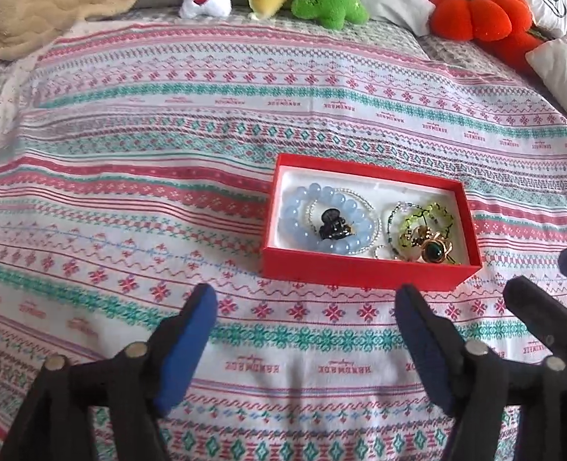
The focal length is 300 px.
depth at pixel x=208, y=391:
0.190 metres
pixel x=167, y=14 z-depth:
0.503 metres
pixel x=86, y=237 z-depth:
0.227 metres
pixel x=329, y=150 or pixel x=138, y=334 in front:
pixel x=138, y=334
pixel x=305, y=225 distance from lens:
0.234 metres
pixel x=119, y=270 depth (from camera):
0.223 metres
point-to-point distance pixel x=167, y=14–pixel x=305, y=225:
0.603 metres
